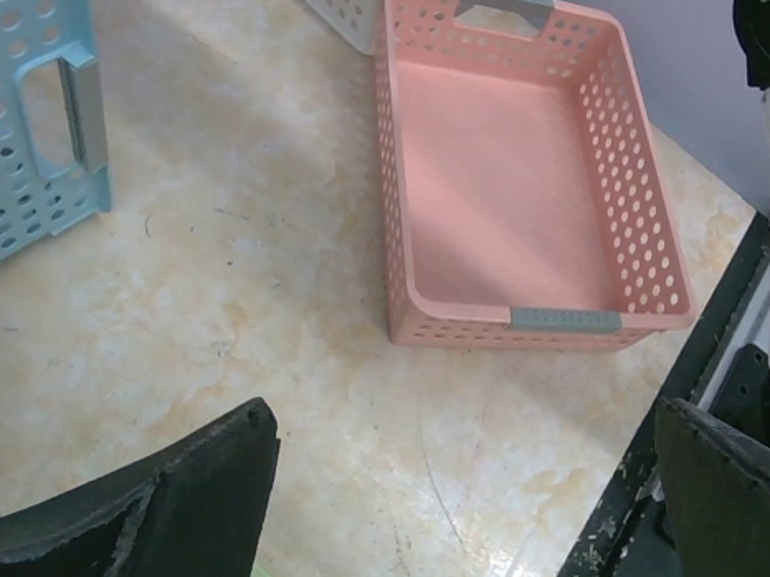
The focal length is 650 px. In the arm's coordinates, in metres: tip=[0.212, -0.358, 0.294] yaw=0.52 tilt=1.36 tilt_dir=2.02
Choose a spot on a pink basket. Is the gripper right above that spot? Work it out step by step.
Pink basket: at (529, 232)
Spot straight below the gripper: (332, 568)
Error right in the image ≈ 0.136 m
Error up in the image ≈ 0.269 m
Image right, in the arm's axes = (cos(yaw), sin(yaw)) = (cos(0.52), sin(0.52)) = (0.868, 0.497)
Image up, in the arm's axes = (-sin(yaw), cos(yaw)) = (-0.497, 0.868)
Move = error right · image right + error up · image up = 0.136 · (0.868, 0.497) + 0.269 · (-0.497, 0.868) = (-0.016, 0.301) m
Goal = tip + move = (0.212, -0.358) + (-0.016, 0.301) = (0.196, -0.057) m
Length of the move = √((-0.016)² + 0.301²) = 0.301 m
Lined up (within 0.02 m)? 0.301 ≥ 0.02, so no
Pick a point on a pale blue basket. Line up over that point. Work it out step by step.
Pale blue basket: at (9, 10)
Spot straight below the gripper: (332, 568)
Error right in the image ≈ -0.177 m
Error up in the image ≈ 0.195 m
Image right, in the arm's axes = (cos(yaw), sin(yaw)) = (cos(0.52), sin(0.52)) = (0.868, 0.497)
Image up, in the arm's axes = (-sin(yaw), cos(yaw)) = (-0.497, 0.868)
Move = error right · image right + error up · image up = -0.177 · (0.868, 0.497) + 0.195 · (-0.497, 0.868) = (-0.251, 0.081) m
Goal = tip + move = (0.212, -0.358) + (-0.251, 0.081) = (-0.039, -0.277) m
Length of the move = √((-0.251)² + 0.081²) = 0.264 m
Lined up to begin with (within 0.02 m)? 0.264 ≥ 0.02, so no
